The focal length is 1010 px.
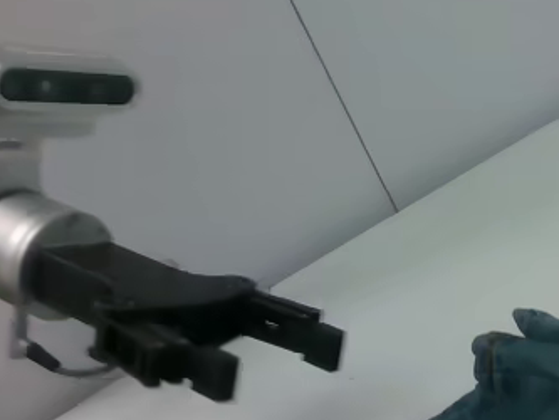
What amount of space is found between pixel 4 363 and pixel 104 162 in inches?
7.51

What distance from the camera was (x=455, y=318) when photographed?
26.19 inches

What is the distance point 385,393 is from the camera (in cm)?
61.7

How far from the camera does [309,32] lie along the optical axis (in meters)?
0.916

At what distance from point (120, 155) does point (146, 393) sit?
0.207m

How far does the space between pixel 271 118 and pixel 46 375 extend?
0.976 ft

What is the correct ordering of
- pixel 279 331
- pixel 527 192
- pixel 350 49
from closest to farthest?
pixel 279 331 < pixel 527 192 < pixel 350 49

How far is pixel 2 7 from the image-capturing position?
0.844 metres

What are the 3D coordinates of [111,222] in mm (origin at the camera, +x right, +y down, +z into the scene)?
(-146, 11, 904)

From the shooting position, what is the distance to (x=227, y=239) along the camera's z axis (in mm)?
934

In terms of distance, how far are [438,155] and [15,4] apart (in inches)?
15.89

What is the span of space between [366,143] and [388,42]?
96mm

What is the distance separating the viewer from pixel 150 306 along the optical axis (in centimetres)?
47.4

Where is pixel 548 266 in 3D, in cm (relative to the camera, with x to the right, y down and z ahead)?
(17.9, 3.8, 66.7)

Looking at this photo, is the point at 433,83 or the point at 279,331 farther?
the point at 433,83

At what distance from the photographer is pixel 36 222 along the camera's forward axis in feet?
1.763

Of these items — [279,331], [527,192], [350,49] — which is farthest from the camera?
[350,49]

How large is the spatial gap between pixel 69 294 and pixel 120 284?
1.26 inches

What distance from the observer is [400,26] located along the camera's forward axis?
936 mm

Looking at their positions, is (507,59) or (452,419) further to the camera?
(507,59)

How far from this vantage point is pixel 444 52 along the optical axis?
3.122 ft

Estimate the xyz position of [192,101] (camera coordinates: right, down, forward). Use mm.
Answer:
(-76, -95, 901)
